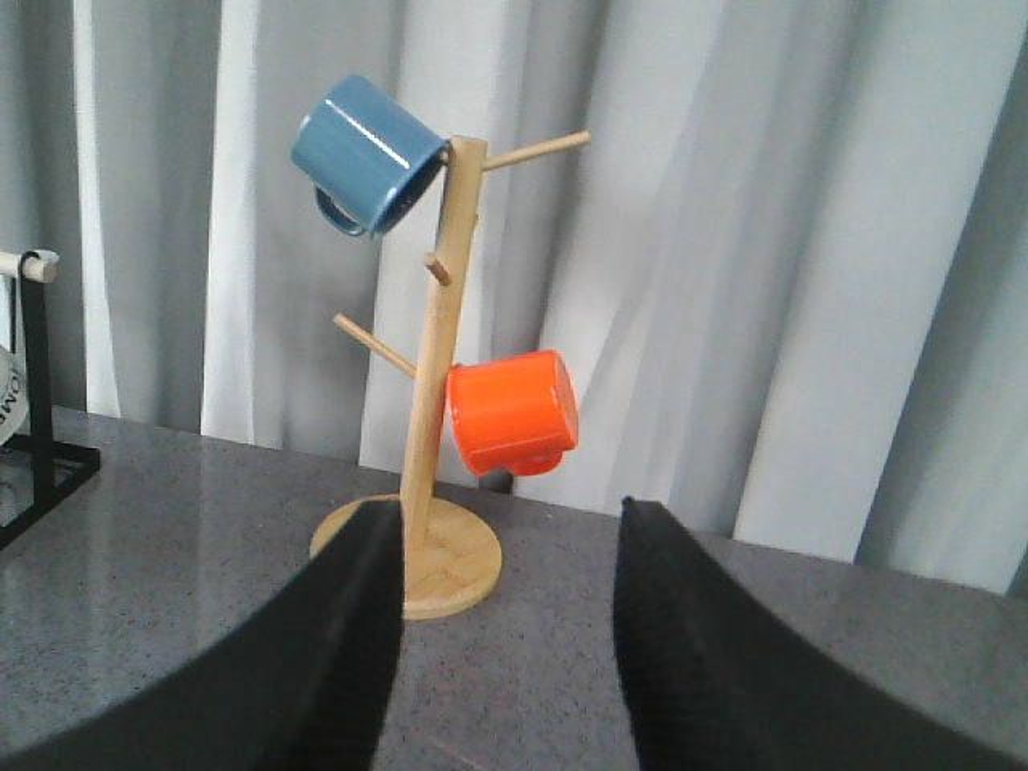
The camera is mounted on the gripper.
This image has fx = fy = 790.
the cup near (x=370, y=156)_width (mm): 78
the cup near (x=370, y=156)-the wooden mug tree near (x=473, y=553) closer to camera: cup
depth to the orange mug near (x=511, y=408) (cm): 48
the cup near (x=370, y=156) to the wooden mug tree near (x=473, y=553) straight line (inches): 11
